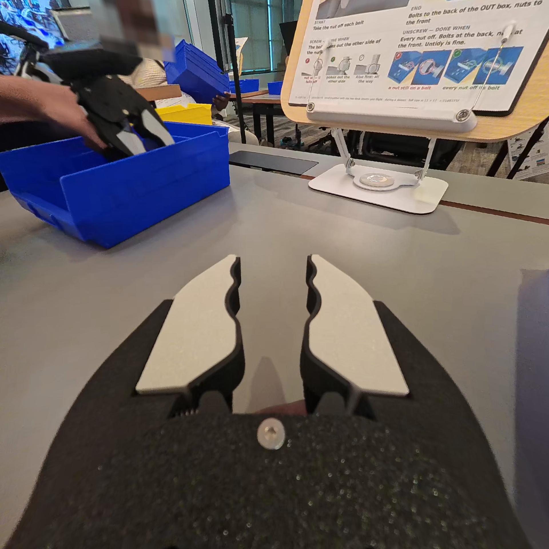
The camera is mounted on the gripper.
Operator: Give me the range from the camera to the surface at column 477, row 270.
Robot: around 261 mm
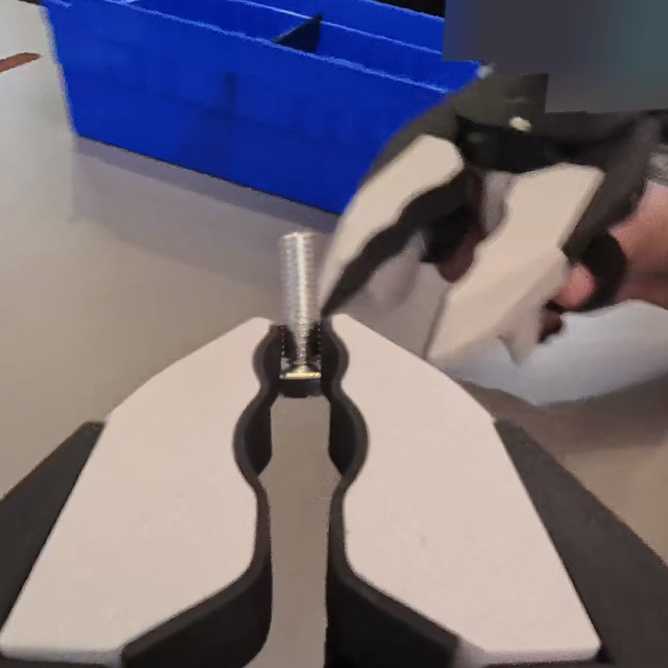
Operator: Give me the range from the camera to the surface at column 507, row 136.
Robot: around 243 mm
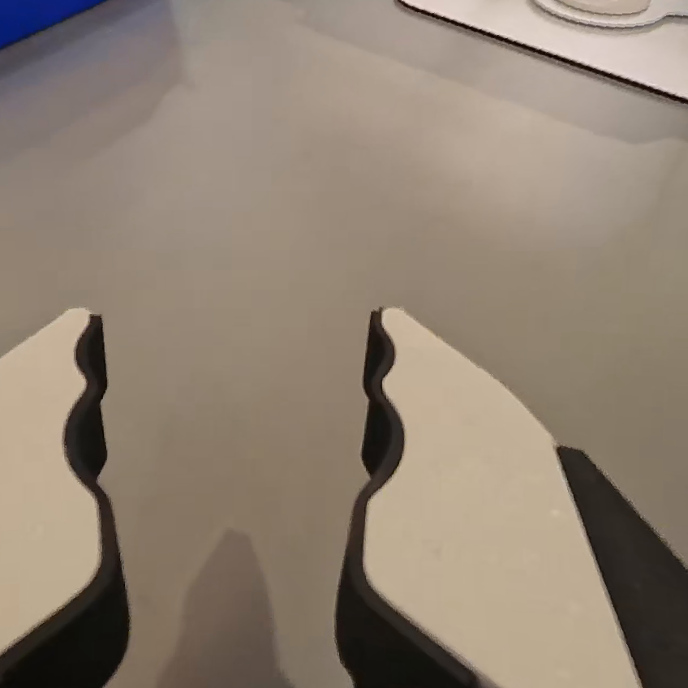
Operator: Give me the range from the camera to the bare grey table at column 302, row 174.
Robot: around 315 mm
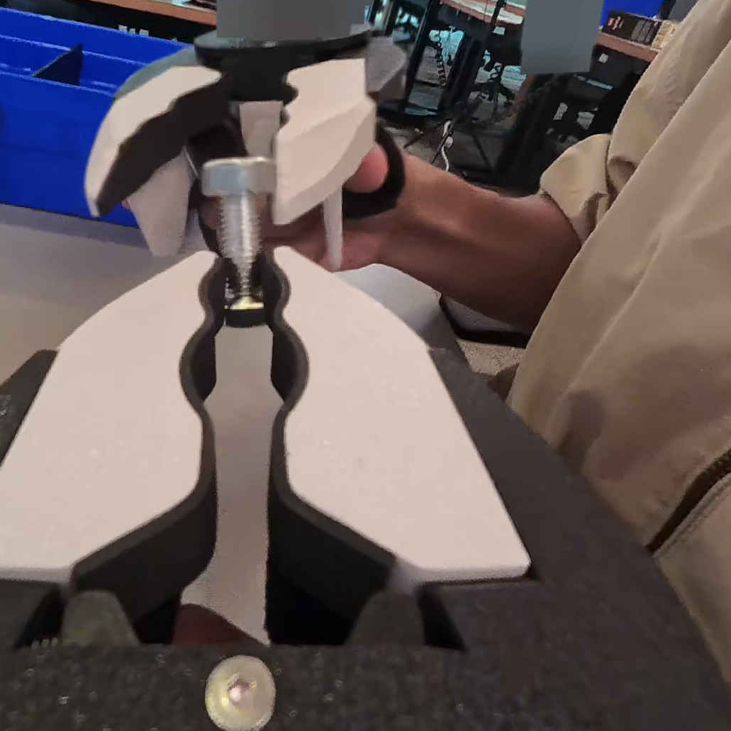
Operator: Give me the range from the camera to the silver bolt at column 238, row 206.
Robot: around 124 mm
